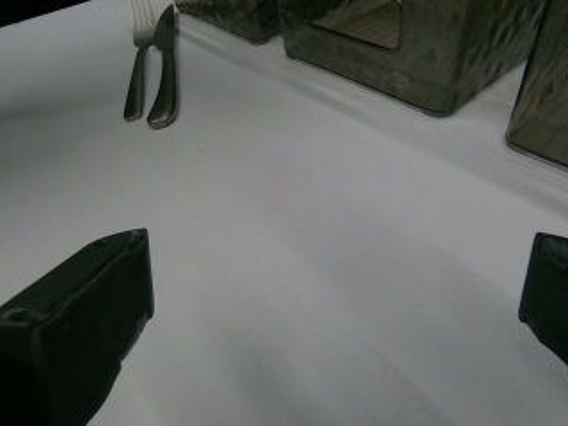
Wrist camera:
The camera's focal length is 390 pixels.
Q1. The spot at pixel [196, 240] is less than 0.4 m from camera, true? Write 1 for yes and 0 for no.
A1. 1

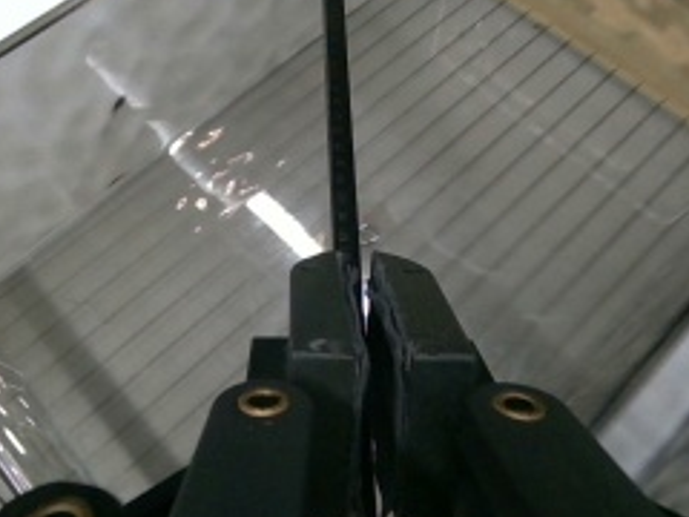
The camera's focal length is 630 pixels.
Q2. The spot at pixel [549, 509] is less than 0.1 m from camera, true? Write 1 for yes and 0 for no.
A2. 1

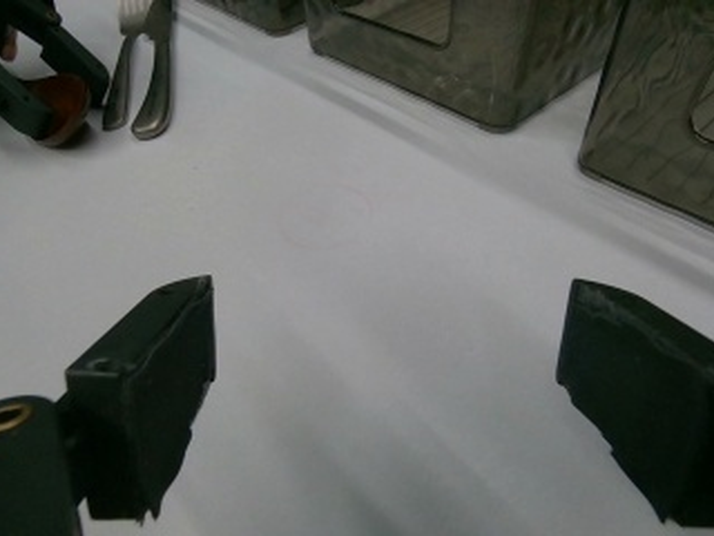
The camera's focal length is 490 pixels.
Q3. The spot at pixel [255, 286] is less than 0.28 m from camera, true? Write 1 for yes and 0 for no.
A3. 1

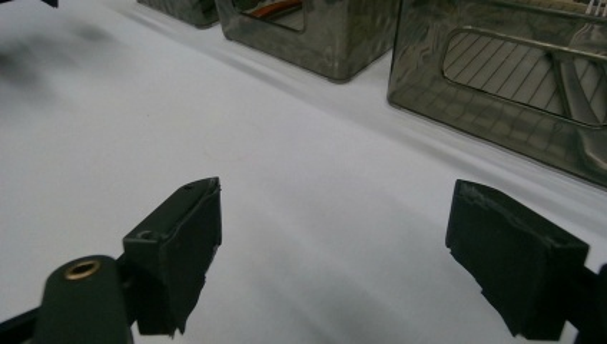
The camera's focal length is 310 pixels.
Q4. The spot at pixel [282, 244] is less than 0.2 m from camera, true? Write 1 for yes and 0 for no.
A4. 1

